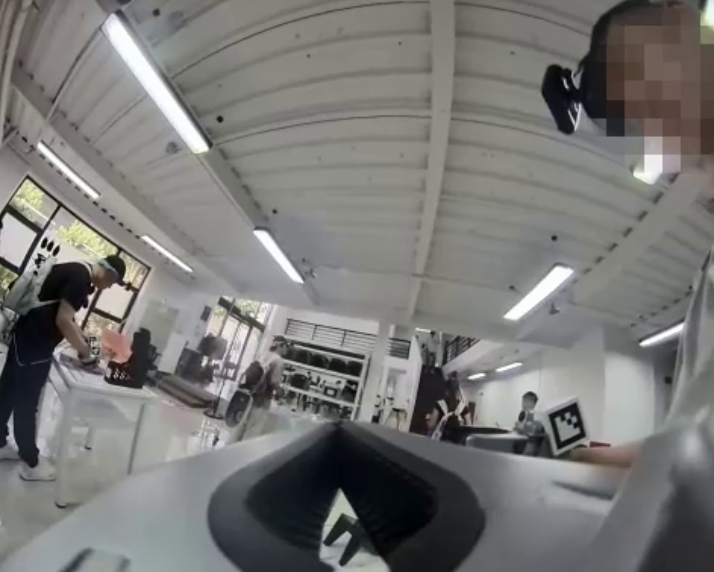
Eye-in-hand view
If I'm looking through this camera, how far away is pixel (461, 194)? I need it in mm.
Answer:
Roughly 1859 mm from the viewpoint.
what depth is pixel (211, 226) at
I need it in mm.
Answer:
Approximately 3037 mm.
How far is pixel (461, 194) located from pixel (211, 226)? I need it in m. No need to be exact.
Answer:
Just about 3.28 m.
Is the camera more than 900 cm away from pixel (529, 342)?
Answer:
no
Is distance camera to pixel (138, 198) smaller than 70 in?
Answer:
no
